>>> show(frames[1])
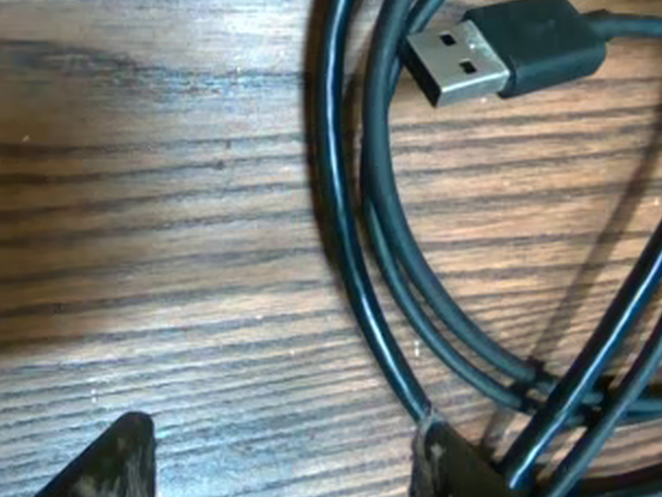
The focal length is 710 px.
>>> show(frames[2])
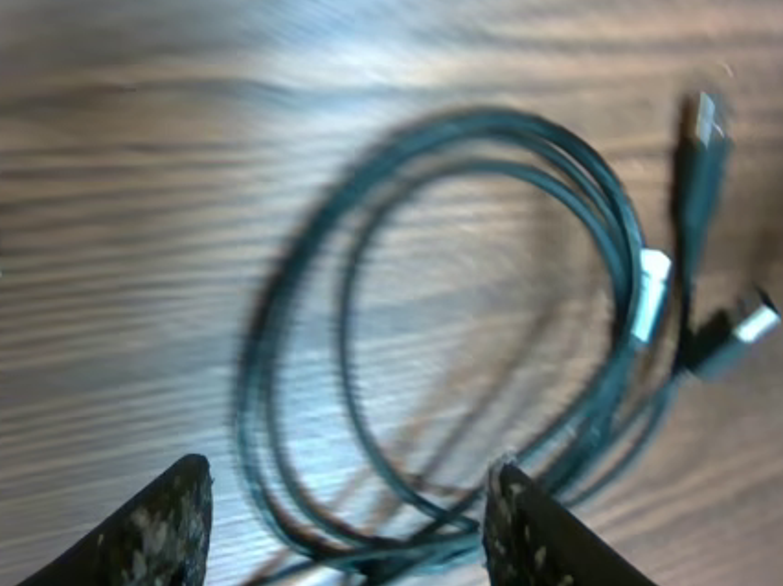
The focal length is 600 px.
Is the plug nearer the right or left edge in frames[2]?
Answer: right
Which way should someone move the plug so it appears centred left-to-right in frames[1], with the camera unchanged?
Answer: left
